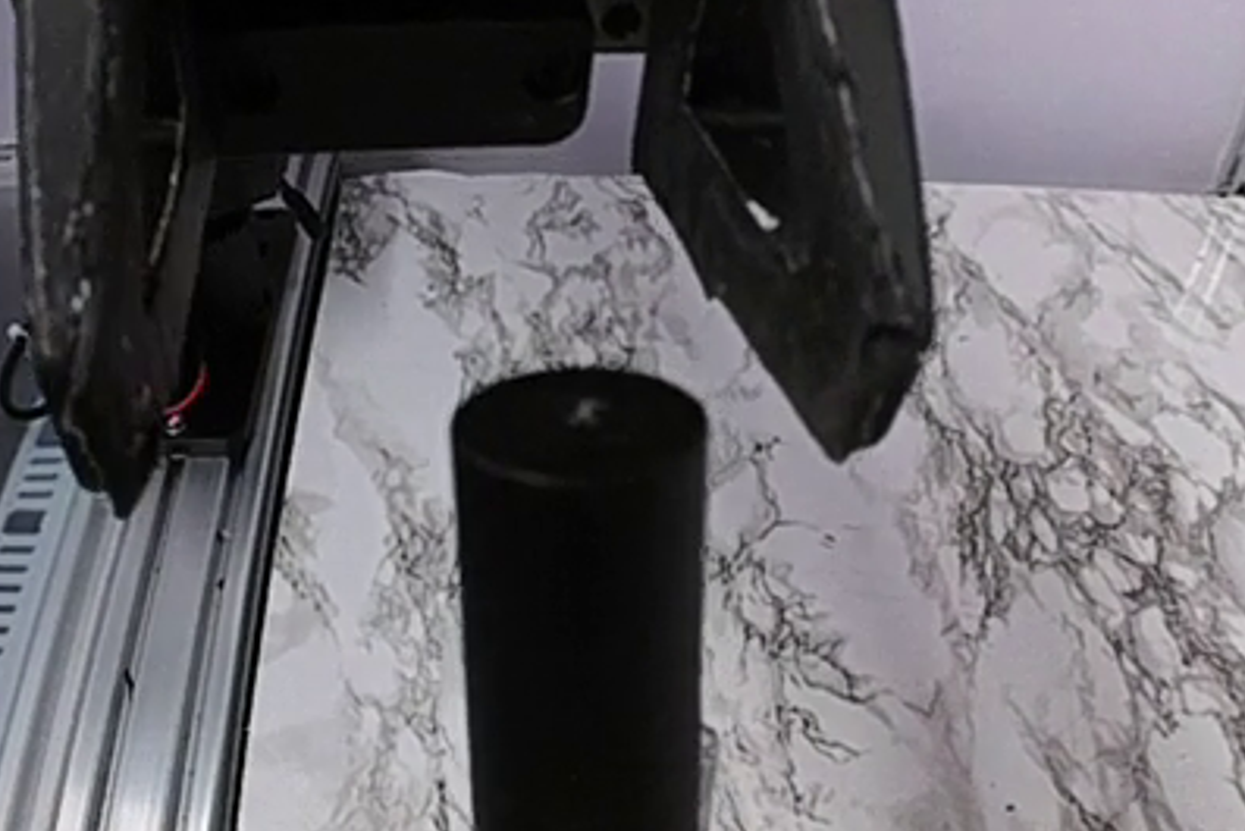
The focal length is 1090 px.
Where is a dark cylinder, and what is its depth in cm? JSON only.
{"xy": [581, 484], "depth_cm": 5.3}
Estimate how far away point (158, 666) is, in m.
0.39
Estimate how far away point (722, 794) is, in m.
0.36
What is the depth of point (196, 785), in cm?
35.0
